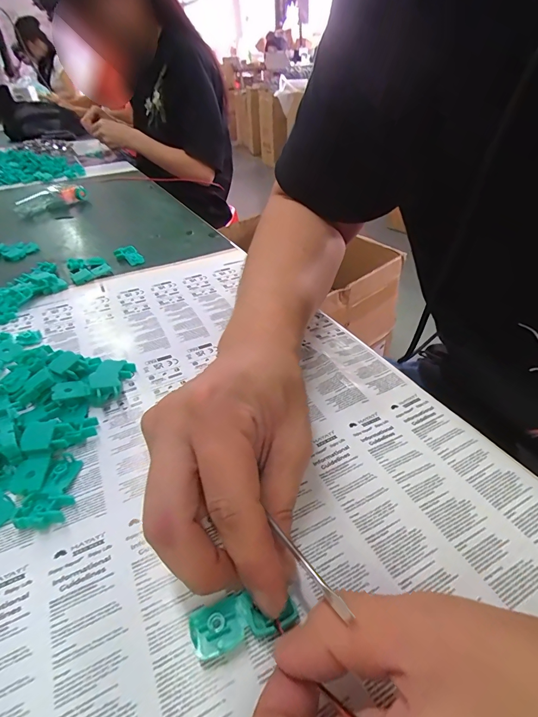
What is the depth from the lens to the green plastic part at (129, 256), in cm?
45.6
